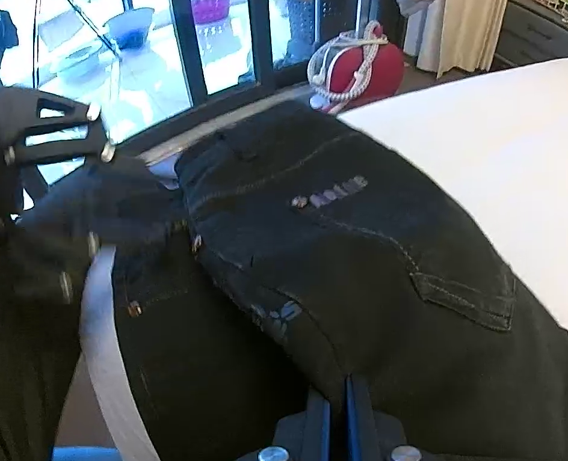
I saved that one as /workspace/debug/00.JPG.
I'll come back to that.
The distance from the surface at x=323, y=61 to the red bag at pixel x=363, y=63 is 5.5 inches.
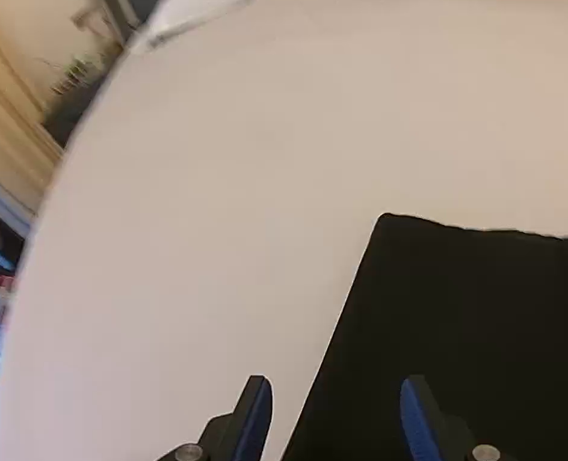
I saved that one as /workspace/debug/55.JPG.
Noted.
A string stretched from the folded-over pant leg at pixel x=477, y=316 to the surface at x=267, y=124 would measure 13.7 inches.
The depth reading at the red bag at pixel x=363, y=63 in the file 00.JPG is 41.5 inches.
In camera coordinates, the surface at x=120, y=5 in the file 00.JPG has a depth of 73.1 inches.
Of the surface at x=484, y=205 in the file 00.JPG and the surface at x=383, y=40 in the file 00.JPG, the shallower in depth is the surface at x=484, y=205 in the file 00.JPG.
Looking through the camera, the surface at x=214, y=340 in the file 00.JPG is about 6.7 inches away.
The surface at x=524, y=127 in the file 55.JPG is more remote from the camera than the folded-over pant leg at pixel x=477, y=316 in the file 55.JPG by 4.4 inches.
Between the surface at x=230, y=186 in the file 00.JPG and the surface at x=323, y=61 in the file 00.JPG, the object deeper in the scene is the surface at x=323, y=61 in the file 00.JPG.
